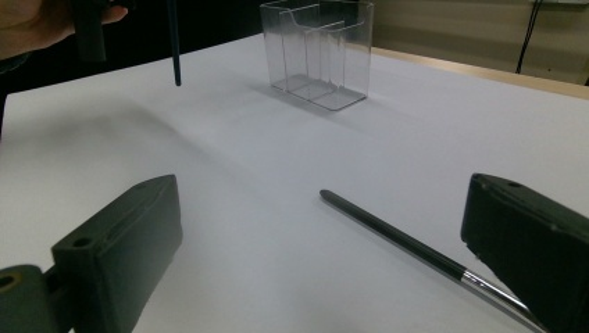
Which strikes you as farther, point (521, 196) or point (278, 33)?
point (278, 33)

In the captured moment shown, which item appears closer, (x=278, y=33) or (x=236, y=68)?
(x=278, y=33)

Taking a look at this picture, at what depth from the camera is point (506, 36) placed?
47.43 inches

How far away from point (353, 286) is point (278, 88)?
0.293 m

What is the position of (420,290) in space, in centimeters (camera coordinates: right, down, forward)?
(6.5, 6.4, 15.5)

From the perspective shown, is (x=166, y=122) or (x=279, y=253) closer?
(x=279, y=253)

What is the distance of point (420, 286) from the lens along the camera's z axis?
0.157m

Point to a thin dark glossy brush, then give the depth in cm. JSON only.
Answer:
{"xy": [396, 240], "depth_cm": 17.9}

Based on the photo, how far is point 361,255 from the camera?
0.176 metres

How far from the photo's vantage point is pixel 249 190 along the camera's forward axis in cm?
23.5

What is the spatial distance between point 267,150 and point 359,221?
117 mm

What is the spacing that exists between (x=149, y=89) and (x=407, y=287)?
0.434 meters

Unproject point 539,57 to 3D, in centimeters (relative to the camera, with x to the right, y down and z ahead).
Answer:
(96.8, -42.8, 118.0)

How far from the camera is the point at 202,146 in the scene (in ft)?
0.973

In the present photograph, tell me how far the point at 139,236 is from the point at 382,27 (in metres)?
1.710

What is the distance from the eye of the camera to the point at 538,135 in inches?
10.19

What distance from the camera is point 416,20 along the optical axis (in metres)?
1.410

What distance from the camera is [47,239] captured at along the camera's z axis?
0.210 meters
